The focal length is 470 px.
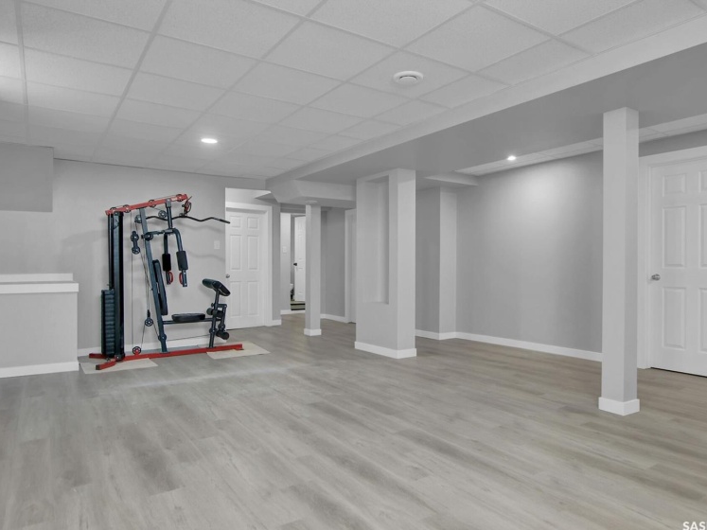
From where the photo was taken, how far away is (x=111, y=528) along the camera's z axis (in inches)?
77.4

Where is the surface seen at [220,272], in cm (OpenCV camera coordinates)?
(-193, 10, 682)

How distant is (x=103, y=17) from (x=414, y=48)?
1.69m

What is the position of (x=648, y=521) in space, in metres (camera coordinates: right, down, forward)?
(1.27, 1.10, 2.00)

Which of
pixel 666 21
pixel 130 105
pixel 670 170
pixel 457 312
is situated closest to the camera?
pixel 666 21

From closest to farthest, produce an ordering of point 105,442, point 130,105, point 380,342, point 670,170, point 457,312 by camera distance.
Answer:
1. point 105,442
2. point 130,105
3. point 670,170
4. point 380,342
5. point 457,312

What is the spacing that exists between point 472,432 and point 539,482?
0.72 m

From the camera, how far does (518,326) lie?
247 inches

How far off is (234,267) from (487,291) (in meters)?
4.29

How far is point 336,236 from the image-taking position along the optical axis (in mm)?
9364

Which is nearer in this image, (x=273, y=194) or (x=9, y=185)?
(x=9, y=185)

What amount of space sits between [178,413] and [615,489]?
2.87 metres

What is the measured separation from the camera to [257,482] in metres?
2.38

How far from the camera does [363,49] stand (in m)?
2.80

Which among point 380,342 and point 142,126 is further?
point 380,342

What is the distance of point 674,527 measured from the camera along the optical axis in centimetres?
195

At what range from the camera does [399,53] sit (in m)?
2.84

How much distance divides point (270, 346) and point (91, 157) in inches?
126

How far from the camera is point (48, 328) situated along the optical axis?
4817mm

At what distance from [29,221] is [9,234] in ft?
0.78

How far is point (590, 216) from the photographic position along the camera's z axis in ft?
17.8

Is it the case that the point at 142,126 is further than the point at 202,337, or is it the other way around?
the point at 202,337

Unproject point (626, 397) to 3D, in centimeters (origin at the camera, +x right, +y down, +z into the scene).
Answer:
(200, 97, 341)
